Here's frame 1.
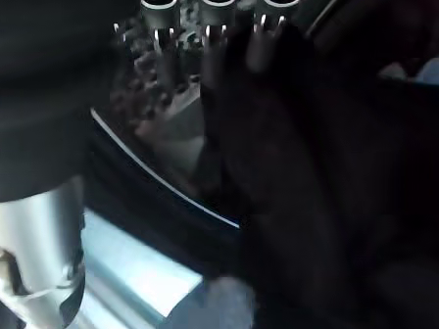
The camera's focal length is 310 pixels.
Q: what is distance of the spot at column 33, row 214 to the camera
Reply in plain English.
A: Its depth is about 7.4 centimetres.
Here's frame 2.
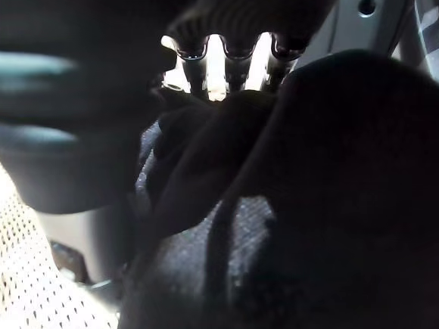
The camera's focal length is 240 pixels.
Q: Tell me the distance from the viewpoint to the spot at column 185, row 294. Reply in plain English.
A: About 6.0 centimetres from the camera.
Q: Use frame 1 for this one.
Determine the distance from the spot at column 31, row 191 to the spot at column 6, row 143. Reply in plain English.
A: Estimated: 1.6 centimetres.
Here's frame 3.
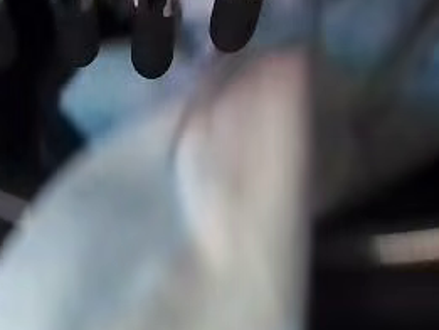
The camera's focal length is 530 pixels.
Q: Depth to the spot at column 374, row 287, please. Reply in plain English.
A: 16.4 centimetres, roughly.
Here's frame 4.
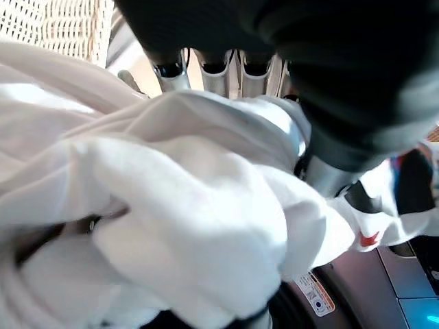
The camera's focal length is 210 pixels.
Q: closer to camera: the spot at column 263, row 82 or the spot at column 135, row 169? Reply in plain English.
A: The spot at column 135, row 169 is closer.
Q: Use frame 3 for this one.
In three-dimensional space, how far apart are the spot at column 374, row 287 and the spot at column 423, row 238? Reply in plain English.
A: Approximately 2.0 centimetres.
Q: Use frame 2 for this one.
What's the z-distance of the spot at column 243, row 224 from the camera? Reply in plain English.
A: Maybe 6.9 centimetres.
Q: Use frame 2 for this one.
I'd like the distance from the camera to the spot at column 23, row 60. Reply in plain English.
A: The depth is 4.3 centimetres.
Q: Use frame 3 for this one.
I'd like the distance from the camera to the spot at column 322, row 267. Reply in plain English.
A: I'd say 16.7 centimetres.
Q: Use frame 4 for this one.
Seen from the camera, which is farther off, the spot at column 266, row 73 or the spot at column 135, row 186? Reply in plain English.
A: It would be the spot at column 266, row 73.
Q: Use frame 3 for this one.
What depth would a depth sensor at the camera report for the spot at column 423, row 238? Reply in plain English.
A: About 16.9 centimetres.
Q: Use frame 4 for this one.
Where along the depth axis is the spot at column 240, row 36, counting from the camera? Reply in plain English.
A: Close to 6.3 centimetres.
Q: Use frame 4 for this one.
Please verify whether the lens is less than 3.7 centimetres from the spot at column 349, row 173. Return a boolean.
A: False
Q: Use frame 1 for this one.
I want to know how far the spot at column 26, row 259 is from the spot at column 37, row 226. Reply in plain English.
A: Estimated: 1.3 centimetres.
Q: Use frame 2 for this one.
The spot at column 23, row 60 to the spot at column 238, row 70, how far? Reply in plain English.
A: They're about 9.5 centimetres apart.
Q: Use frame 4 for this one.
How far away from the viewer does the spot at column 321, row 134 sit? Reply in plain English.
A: It's 6.4 centimetres away.
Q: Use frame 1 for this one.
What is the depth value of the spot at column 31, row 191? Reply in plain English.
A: Depth: 7.0 centimetres.
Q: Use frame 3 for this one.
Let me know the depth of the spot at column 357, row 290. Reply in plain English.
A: Somewhere near 16.4 centimetres.
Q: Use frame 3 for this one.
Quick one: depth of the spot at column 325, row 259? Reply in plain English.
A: Close to 16.8 centimetres.
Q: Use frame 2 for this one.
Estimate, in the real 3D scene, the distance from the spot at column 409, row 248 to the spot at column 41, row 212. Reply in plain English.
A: Approximately 10.2 centimetres.
